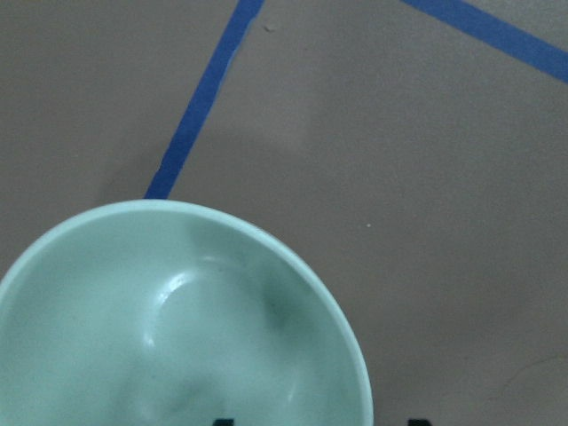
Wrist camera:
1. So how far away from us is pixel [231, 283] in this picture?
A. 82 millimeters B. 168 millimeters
B
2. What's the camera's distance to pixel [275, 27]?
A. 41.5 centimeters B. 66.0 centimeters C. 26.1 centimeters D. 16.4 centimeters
D
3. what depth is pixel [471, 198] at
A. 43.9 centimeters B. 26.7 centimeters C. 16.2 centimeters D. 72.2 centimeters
C
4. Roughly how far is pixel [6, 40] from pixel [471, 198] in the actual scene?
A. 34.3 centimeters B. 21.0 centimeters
B
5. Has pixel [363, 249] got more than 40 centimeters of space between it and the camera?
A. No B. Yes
A
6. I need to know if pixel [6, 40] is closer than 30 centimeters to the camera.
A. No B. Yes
B
